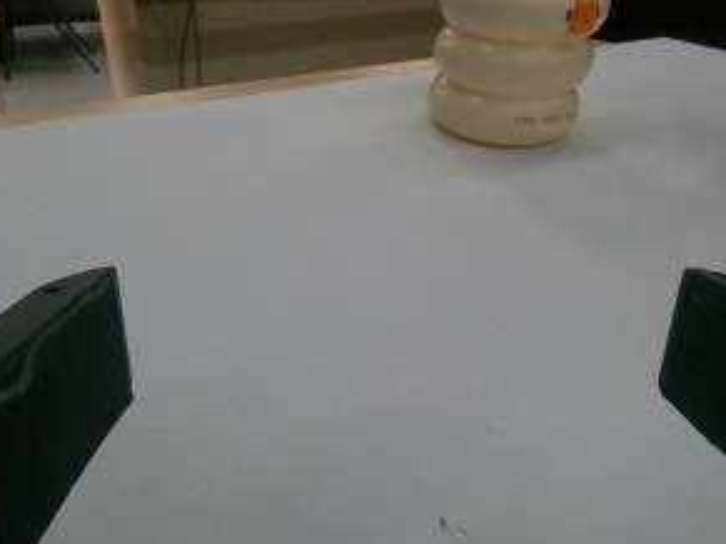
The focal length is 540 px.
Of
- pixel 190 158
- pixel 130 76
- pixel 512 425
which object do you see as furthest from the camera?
pixel 130 76

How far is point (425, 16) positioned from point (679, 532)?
1.86 m

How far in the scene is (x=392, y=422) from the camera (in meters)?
0.17

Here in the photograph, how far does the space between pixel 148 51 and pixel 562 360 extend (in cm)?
152.0

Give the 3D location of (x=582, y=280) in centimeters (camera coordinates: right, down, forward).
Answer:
(9.7, 0.4, 24.4)

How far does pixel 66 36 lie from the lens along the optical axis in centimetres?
298.9

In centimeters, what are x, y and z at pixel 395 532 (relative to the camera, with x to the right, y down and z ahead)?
(0.8, 6.9, 14.2)

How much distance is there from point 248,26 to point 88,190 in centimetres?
139.8

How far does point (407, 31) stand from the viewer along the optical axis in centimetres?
177.0

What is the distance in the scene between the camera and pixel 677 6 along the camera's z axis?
48.12 inches

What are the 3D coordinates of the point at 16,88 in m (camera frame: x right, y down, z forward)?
(-1.736, -0.918, 2.618)

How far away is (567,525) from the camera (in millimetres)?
147

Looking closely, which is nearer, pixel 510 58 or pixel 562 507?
pixel 562 507

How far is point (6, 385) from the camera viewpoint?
6.0cm

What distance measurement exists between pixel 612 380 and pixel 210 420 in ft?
0.45

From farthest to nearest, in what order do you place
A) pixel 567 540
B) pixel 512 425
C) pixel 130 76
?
pixel 130 76
pixel 512 425
pixel 567 540

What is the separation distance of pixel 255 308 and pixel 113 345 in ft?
0.43

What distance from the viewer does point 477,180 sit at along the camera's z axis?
0.32 meters

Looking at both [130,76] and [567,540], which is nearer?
[567,540]

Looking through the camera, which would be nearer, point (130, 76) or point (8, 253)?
point (8, 253)

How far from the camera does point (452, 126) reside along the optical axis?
0.37 metres

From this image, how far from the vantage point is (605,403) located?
0.18 metres

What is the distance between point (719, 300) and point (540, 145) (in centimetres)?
30.7
